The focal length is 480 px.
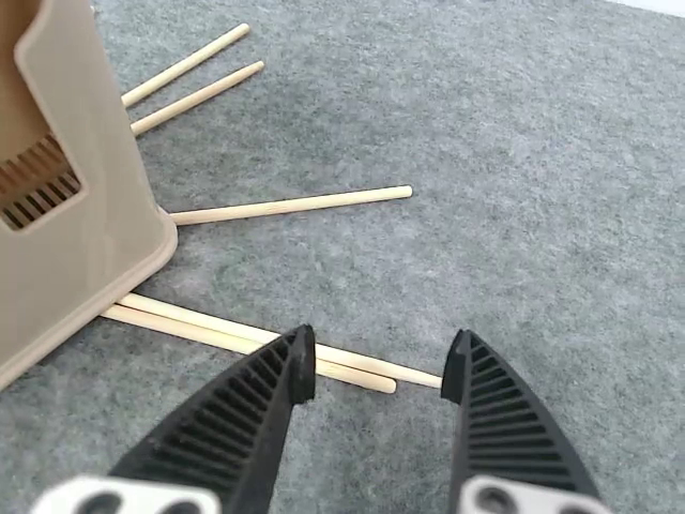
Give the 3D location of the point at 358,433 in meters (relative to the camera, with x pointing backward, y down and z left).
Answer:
(-0.174, 0.064, -0.007)

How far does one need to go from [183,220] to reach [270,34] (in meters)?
0.148

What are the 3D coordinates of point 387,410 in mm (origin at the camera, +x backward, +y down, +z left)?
(-179, 58, -18)

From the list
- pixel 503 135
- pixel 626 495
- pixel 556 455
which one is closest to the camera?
pixel 556 455

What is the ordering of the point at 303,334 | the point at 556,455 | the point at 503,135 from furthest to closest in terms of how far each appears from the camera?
the point at 503,135 > the point at 303,334 > the point at 556,455

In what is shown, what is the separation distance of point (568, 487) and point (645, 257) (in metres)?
0.184

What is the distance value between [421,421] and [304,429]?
43 mm

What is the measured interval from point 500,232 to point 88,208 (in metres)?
0.171

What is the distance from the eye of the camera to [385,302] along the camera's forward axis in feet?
0.666

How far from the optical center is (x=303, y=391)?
122mm

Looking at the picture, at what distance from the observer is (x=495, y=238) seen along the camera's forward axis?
226mm

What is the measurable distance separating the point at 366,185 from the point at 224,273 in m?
0.082

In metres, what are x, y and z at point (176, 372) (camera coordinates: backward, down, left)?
(-0.180, 0.044, 0.060)

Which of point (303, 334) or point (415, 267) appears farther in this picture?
point (415, 267)

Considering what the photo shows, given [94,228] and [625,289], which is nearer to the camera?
[94,228]

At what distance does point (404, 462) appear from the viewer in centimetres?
17.1

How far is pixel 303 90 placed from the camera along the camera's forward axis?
273 millimetres

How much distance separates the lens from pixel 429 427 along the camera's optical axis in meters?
0.177

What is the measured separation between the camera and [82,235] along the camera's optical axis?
0.153 metres

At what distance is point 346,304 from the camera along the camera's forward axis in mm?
201

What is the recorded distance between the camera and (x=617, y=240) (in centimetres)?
23.0

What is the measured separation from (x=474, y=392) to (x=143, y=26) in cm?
28.8

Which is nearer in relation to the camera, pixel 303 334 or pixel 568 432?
pixel 303 334
